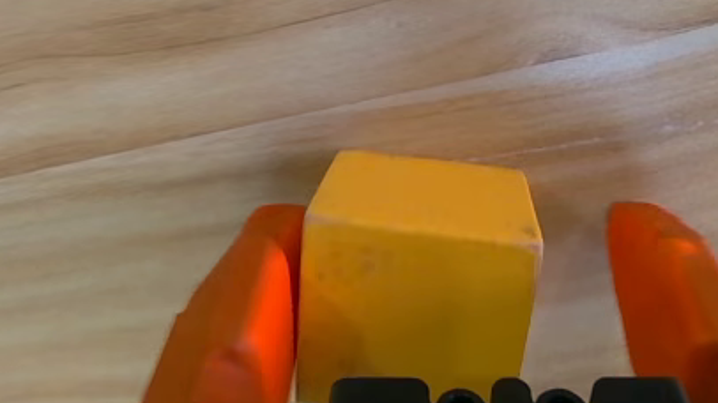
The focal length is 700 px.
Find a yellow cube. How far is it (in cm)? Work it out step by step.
Position in the image: (421, 250)
Edges: (300, 276), (533, 286)
Size in pixels = sqrt((533 - 300)^2 + (286 - 276)^2) = 233 px
Real size ≈ 3.9 cm
Depth = focal length * real size / size in pixels = 700 * 3.9 / 233 = 11.7 cm
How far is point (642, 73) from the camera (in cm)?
14.1
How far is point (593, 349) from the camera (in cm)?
16.6
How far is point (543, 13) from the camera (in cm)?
13.8
